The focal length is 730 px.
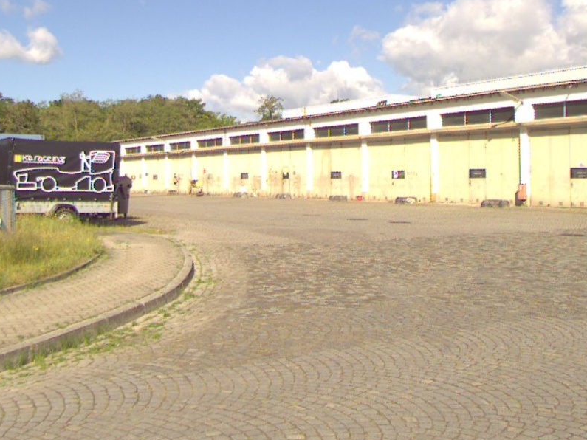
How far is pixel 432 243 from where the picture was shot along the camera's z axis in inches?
612

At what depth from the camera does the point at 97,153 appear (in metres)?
19.6

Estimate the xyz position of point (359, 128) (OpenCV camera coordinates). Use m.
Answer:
(4.09, -5.62, 46.73)

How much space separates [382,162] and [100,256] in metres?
35.0

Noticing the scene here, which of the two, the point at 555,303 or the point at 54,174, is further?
the point at 54,174

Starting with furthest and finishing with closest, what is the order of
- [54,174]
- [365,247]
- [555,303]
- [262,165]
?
[262,165] → [54,174] → [365,247] → [555,303]

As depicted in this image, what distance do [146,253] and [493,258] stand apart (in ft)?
19.8

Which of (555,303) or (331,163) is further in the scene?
(331,163)

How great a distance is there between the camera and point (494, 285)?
10.1m

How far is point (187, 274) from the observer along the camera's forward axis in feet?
37.8

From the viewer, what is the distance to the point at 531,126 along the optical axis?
36425mm

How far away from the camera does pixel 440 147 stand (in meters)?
41.4

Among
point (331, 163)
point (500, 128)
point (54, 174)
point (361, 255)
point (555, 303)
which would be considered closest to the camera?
point (555, 303)

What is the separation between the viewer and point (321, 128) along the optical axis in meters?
52.4

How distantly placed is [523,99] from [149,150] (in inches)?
1809

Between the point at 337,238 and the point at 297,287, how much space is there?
6997 mm

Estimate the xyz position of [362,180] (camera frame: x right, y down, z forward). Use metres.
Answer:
(4.28, -2.44, 46.76)

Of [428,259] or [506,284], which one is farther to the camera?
[428,259]

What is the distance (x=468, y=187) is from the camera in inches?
1571

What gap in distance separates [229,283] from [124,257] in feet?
7.77

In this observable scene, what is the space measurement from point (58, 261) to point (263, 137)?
151 feet

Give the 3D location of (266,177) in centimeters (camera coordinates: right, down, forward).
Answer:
(-216, -317, 5611)

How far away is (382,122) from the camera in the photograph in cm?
4766
